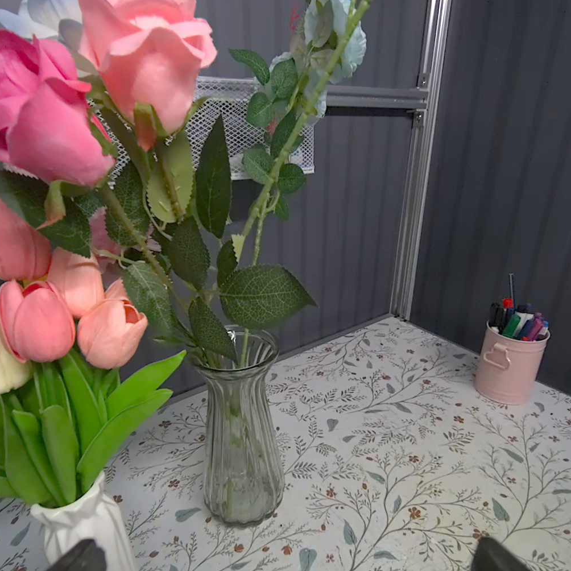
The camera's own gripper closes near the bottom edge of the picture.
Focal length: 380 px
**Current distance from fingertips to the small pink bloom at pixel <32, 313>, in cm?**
18.4 cm.

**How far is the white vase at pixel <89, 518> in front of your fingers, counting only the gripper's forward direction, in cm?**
13.8 cm.

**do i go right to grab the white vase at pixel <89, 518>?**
No.

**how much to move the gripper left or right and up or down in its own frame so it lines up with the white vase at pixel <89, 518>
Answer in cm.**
14.8 cm left, 15.6 cm down.

